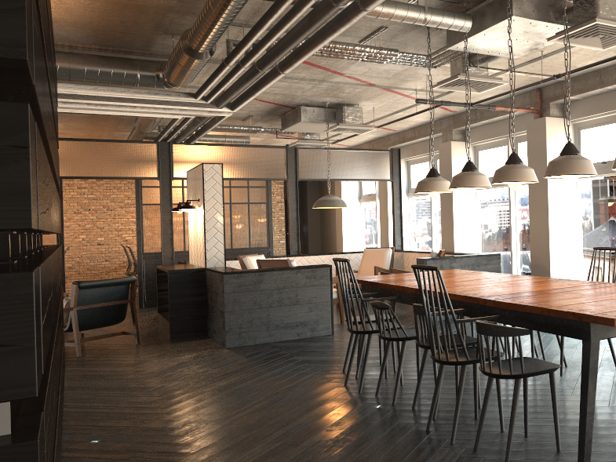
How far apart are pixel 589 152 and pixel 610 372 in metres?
4.23

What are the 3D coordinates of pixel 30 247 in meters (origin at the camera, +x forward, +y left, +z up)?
(4.69, 1.56, -0.09)

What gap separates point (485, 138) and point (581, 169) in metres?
6.84

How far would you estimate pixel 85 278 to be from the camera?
16.1m

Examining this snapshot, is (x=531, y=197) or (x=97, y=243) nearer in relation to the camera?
(x=531, y=197)

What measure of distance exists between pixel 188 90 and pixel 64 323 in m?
3.18

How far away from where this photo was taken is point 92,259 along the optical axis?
52.9 feet

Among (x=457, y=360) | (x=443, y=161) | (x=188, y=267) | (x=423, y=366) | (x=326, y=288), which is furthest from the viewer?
(x=443, y=161)

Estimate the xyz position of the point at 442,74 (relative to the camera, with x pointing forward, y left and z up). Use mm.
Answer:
(7927, -1569, 1917)

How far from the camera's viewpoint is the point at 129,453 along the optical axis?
437 centimetres

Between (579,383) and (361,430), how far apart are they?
1736 millimetres

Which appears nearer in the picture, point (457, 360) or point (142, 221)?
point (457, 360)

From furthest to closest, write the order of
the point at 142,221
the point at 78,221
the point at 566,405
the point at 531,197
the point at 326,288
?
the point at 78,221 > the point at 142,221 > the point at 531,197 > the point at 326,288 > the point at 566,405

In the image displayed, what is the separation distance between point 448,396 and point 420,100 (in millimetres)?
4236

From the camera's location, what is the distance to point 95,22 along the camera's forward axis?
6.49 metres

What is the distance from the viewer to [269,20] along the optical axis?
15.9ft

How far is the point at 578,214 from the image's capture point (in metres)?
8.45

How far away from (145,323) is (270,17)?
21.8ft

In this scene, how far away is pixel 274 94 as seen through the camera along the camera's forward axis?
9.50 meters

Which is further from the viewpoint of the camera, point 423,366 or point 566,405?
point 423,366

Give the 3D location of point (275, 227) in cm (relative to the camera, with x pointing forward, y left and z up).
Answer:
(1714, 72, 10)

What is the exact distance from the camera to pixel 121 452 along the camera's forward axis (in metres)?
4.41

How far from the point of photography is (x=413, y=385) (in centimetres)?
521
